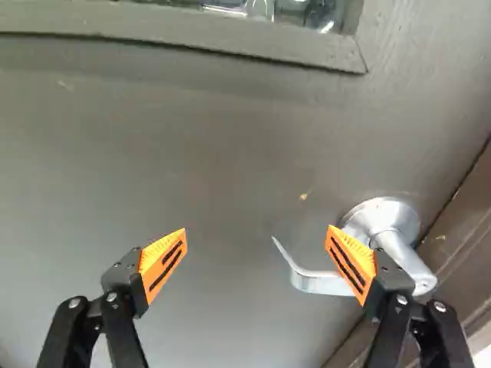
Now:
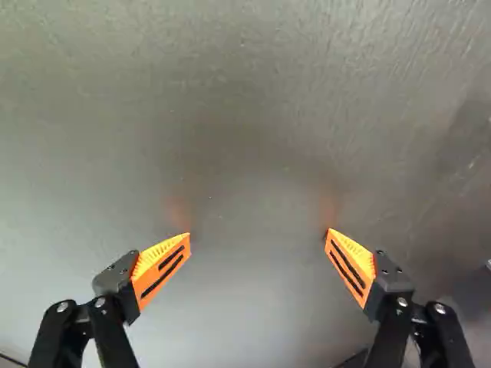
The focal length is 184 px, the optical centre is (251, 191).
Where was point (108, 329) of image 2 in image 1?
on the gripper
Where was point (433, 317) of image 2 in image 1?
on the gripper
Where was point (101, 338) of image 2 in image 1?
on the gripper
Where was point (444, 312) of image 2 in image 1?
on the gripper
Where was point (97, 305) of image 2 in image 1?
on the gripper
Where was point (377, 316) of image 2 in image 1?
on the gripper
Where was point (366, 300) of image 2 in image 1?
on the gripper
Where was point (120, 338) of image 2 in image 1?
on the gripper
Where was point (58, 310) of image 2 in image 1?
on the gripper
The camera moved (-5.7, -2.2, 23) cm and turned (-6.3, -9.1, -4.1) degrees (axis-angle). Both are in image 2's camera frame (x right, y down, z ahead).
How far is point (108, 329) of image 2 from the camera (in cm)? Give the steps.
Same point in image 1: it moves with the camera, so can't triangulate
Depth ≈ 7.8 cm
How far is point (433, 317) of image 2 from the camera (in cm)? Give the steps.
Same point in image 1: it moves with the camera, so can't triangulate
Depth ≈ 9.3 cm
